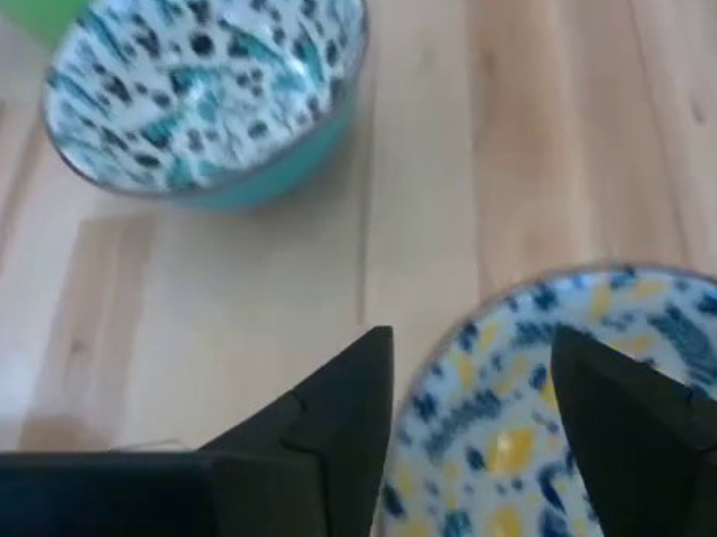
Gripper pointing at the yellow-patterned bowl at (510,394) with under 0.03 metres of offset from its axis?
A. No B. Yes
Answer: A
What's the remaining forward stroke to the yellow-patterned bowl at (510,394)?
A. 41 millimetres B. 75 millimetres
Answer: A
